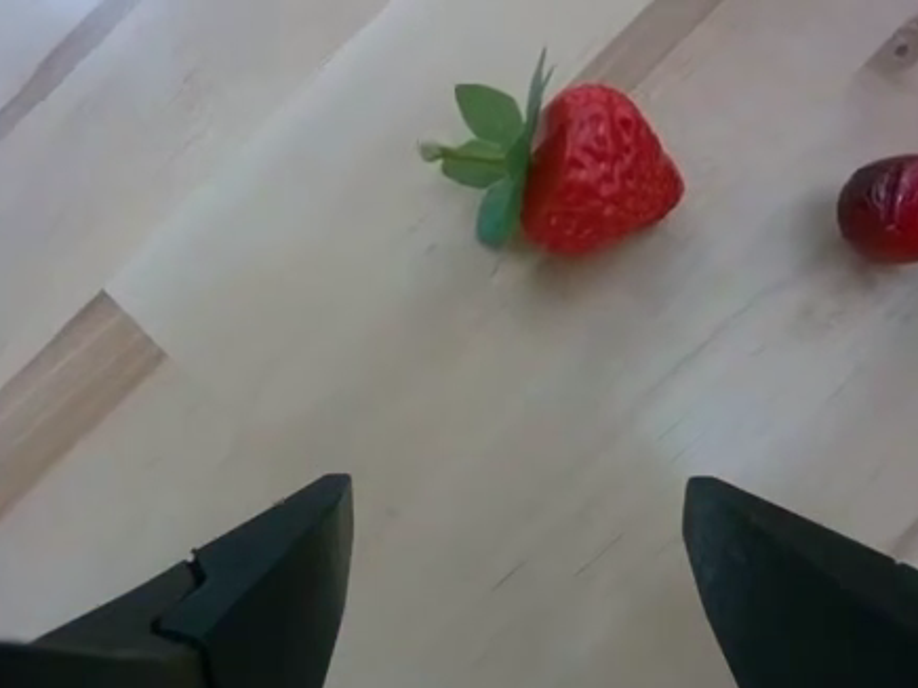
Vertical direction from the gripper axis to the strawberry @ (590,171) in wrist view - up
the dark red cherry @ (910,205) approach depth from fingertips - 3.5 cm
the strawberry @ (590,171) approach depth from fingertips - 3.2 cm
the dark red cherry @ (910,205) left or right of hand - right
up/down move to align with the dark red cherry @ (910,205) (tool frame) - up by 4.4 cm
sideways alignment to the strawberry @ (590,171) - right by 1.3 cm
